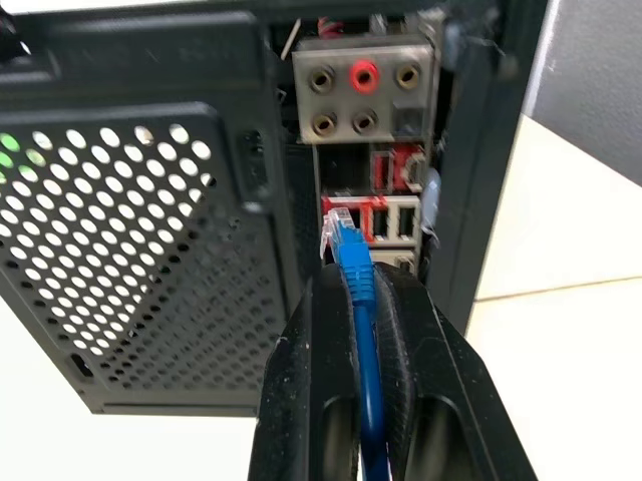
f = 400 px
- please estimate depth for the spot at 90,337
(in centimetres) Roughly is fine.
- 18 cm
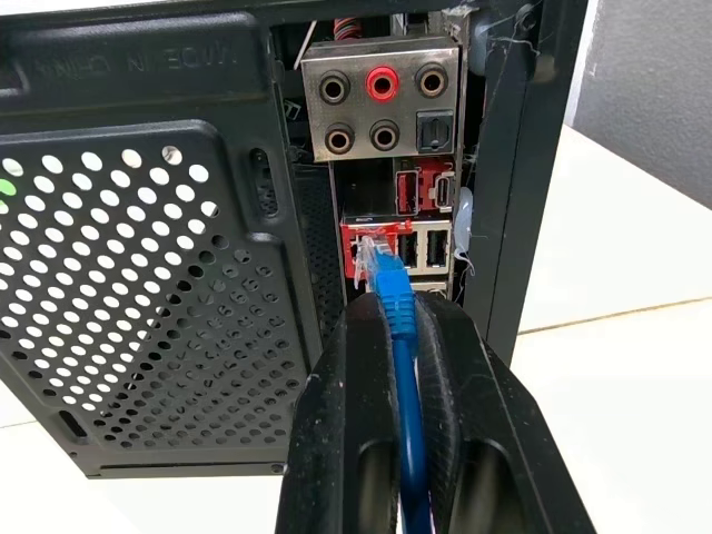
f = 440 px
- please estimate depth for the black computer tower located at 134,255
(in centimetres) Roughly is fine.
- 13 cm
